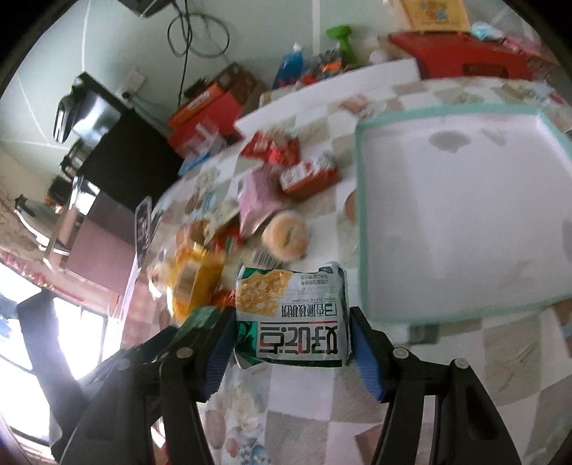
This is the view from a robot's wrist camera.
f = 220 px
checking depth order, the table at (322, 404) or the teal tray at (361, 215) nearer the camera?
table
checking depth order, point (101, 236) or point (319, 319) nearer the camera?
point (319, 319)
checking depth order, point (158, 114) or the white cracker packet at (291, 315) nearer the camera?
white cracker packet at (291, 315)
